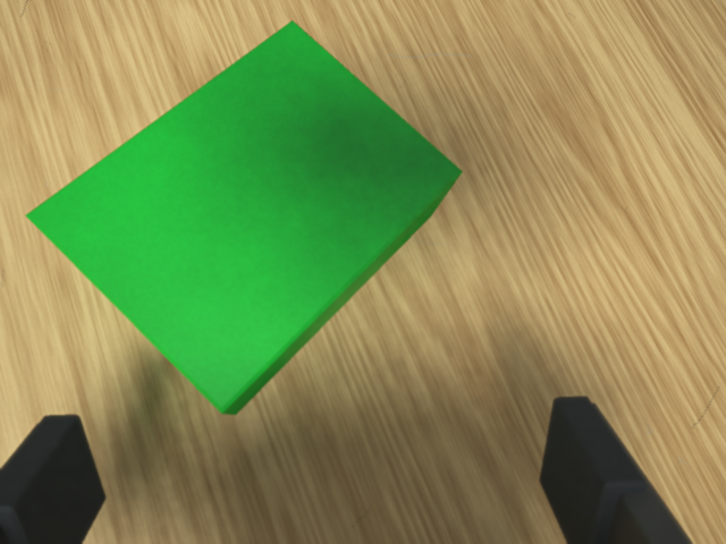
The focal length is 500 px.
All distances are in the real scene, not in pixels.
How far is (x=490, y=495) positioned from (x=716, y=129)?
14.3 cm

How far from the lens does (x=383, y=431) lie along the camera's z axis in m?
0.125

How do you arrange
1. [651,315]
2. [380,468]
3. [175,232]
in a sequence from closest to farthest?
[175,232], [380,468], [651,315]

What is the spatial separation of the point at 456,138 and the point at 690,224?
0.258 feet

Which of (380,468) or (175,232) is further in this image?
(380,468)

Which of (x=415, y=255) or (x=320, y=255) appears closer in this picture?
(x=320, y=255)

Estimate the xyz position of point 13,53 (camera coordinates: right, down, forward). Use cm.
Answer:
(-9.8, -6.1, 13.9)

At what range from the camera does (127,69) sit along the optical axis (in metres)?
0.143

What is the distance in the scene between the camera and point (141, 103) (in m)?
0.141

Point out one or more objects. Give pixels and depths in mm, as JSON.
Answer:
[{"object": "box", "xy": [250, 213], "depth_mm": 106}]

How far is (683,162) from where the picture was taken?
0.163 metres

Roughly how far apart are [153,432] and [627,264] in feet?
0.454

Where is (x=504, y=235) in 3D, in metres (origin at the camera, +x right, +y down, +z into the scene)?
(0.041, -0.011, 0.146)

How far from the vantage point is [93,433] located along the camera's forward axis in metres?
0.115

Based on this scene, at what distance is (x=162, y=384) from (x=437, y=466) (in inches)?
2.78

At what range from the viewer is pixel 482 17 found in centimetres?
16.8

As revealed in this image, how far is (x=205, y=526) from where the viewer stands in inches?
4.46

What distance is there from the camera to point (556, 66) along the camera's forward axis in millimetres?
166
